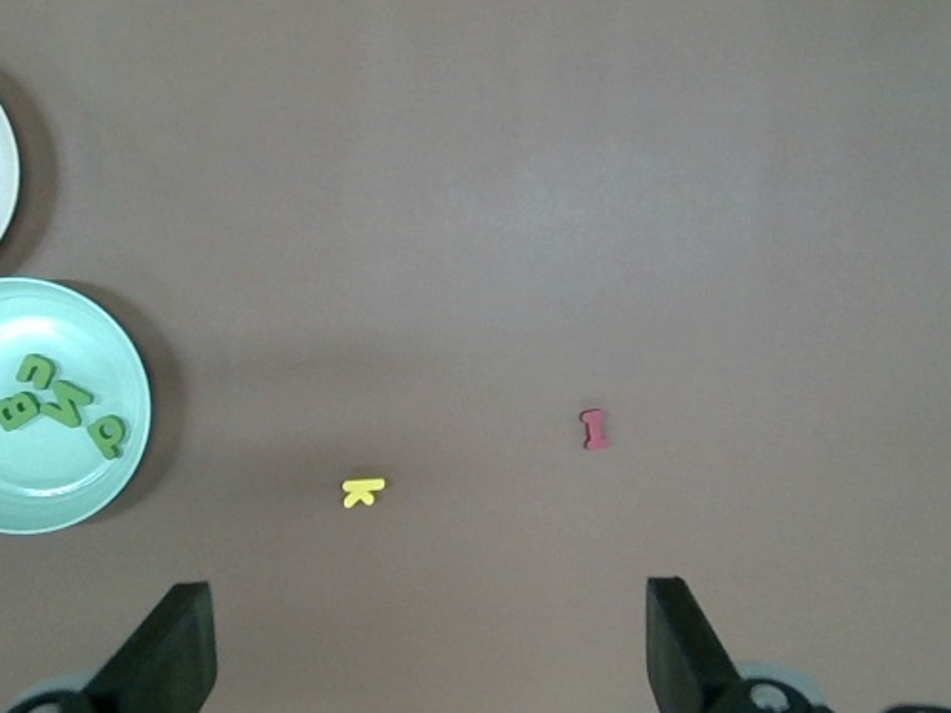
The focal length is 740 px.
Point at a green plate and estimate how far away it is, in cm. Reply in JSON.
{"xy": [16, 390], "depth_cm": 57.9}
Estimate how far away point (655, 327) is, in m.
0.60
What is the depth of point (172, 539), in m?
0.60
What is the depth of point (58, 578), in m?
0.60
